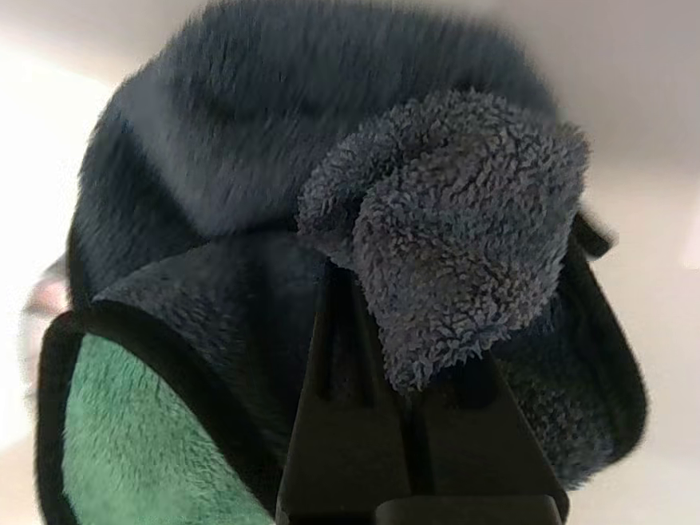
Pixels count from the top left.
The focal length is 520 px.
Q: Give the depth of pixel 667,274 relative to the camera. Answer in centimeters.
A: about 15.2 cm
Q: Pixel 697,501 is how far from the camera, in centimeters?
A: about 15.5 cm
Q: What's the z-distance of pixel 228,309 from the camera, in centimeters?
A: about 12.2 cm
